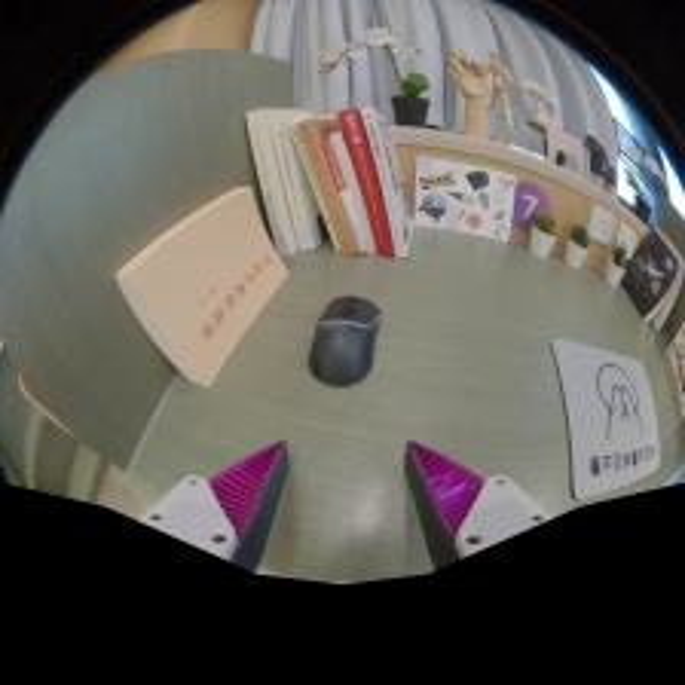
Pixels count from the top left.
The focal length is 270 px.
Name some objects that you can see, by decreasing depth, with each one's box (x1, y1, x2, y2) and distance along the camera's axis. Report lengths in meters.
- sticker sheet: [416, 156, 517, 242], 0.430 m
- purple round sticker: [514, 180, 550, 232], 0.379 m
- white book: [245, 110, 297, 254], 0.378 m
- small potted plant: [529, 214, 557, 257], 0.374 m
- white book: [330, 131, 376, 254], 0.371 m
- white book: [263, 110, 321, 251], 0.371 m
- white book: [361, 107, 413, 257], 0.295 m
- beige book: [294, 116, 358, 254], 0.278 m
- red book: [339, 107, 394, 257], 0.256 m
- beige book: [116, 187, 287, 385], 0.242 m
- black computer mouse: [309, 297, 379, 385], 0.240 m

